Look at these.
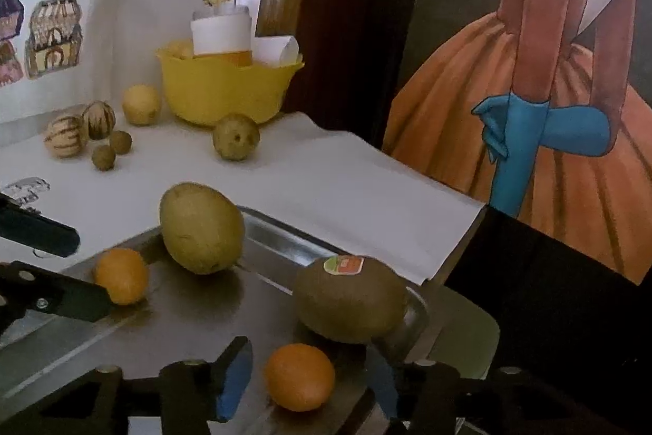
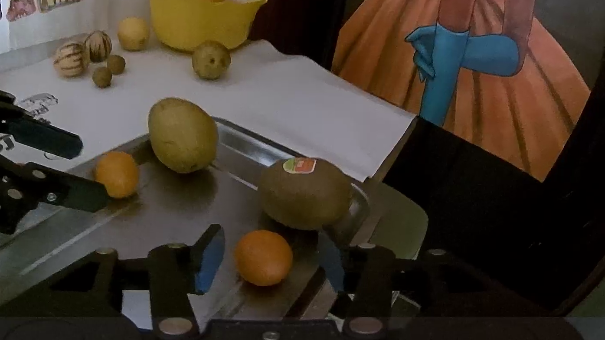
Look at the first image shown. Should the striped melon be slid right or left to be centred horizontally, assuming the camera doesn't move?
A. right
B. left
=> A.
